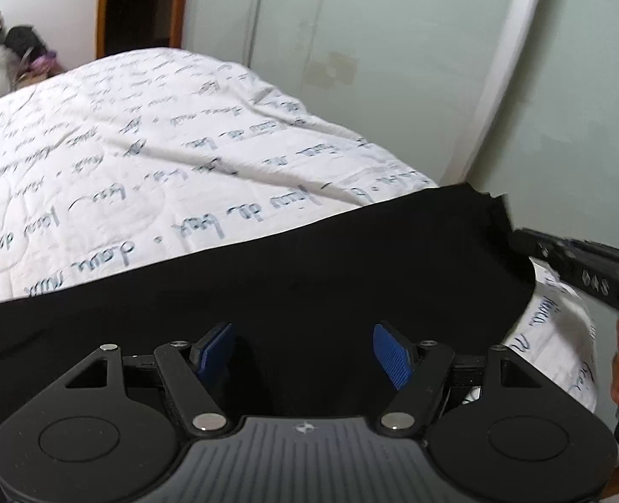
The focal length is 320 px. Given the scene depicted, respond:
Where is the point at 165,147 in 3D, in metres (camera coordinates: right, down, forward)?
(-0.136, -0.098, 0.272)

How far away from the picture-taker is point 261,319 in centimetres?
17.0

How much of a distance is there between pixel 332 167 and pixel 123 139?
8.58 inches

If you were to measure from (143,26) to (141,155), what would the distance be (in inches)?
141.83

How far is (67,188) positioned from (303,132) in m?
0.244

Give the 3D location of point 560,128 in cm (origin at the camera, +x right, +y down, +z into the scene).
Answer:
(39.0, -18.9, 35.7)

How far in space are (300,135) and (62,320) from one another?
276 millimetres

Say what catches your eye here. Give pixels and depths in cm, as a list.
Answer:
- black pants (307, 274): 19.5 cm
- frosted wardrobe doors (393, 51): 51.6 cm
- quilt (136, 158): 26.1 cm

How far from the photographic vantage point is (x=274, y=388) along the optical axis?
0.140 m

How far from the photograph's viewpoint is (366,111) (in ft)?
2.054

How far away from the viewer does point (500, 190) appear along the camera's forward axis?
1.591ft

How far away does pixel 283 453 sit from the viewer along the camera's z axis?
52 mm

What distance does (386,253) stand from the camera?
220 millimetres

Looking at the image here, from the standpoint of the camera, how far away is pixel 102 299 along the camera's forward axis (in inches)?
5.98

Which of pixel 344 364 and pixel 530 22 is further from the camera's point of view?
pixel 530 22

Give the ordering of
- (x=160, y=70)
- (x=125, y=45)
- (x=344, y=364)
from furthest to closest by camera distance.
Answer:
1. (x=125, y=45)
2. (x=160, y=70)
3. (x=344, y=364)

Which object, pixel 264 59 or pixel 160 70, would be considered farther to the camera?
pixel 264 59

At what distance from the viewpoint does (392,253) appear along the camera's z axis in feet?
0.726
